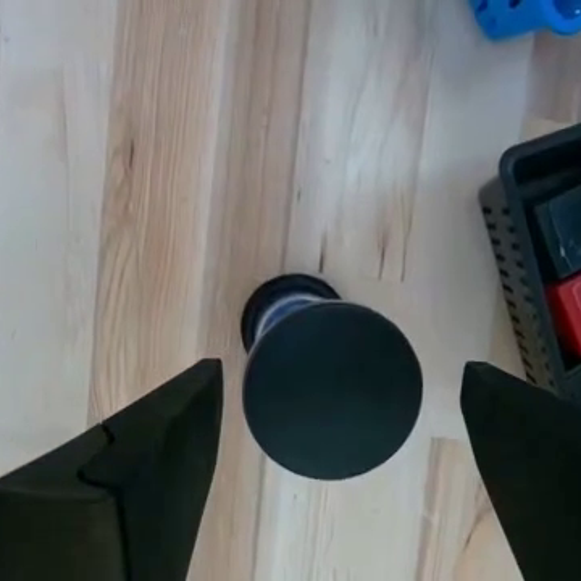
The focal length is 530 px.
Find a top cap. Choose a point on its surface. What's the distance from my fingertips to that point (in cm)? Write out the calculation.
Where the fingertips would meet: pixel (345, 382), depth: about 10.9 cm
Top cap: pixel (333, 392), depth: about 13.2 cm
Ahead = object depth - fingertip depth = 13.2 - 10.9 = 2.3 cm
Right of the fingertips: about -0.1 cm
Down from the fingertips: about 0.6 cm
Distance = sqrt(ahead^2 + right^2 + down^2) = sqrt(2.3^2 + (-0.1)^2 + 0.6^2) = 2.4 cm
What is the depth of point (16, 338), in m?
0.218
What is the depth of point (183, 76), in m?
0.213
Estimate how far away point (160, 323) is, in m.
0.224
